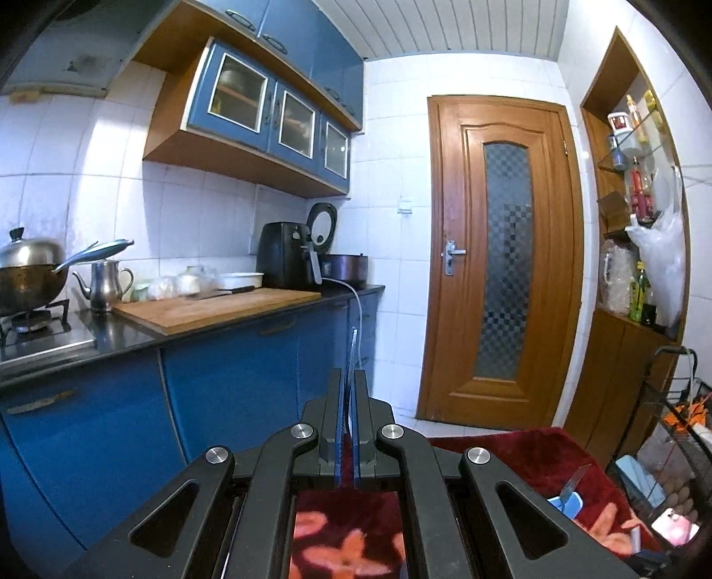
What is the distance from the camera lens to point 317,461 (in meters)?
0.07

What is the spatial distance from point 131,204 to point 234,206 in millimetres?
522

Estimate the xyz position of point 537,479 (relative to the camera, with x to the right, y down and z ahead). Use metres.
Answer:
(0.319, 0.297, 0.313)

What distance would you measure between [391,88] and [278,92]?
879 mm

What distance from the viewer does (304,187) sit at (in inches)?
54.00

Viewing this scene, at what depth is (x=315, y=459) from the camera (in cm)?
6.6

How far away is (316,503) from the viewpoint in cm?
31.5

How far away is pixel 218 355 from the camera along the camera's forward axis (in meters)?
0.58

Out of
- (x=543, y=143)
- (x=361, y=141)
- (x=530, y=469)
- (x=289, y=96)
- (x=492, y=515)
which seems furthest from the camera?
(x=361, y=141)

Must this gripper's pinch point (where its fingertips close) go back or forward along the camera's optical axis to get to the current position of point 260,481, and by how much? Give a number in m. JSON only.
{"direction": "back", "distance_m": 0.079}

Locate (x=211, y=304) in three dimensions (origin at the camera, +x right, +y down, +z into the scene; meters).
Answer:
(-0.366, 0.000, 0.663)

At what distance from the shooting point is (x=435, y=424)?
147.6cm

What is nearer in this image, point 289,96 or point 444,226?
point 289,96

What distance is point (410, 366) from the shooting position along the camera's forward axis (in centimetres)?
154.7

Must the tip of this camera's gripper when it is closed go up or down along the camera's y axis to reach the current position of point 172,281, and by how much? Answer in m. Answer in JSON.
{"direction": "up", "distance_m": 0.109}

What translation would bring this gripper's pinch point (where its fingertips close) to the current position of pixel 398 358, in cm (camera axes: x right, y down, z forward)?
(28.0, 28.1, 144.3)

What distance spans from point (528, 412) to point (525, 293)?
686mm

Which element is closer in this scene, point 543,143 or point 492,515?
point 492,515

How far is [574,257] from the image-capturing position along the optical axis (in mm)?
1064

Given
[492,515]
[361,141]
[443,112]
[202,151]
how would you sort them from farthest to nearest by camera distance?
[361,141], [443,112], [202,151], [492,515]

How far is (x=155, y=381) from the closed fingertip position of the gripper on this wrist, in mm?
498

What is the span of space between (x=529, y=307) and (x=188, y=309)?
4.817 feet

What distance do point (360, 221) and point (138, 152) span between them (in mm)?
1221

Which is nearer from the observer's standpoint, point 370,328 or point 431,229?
point 431,229

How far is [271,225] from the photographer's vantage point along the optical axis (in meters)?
1.11

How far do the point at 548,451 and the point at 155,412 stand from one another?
787mm

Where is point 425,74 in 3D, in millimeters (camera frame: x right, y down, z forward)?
(471, -1445, 1224)
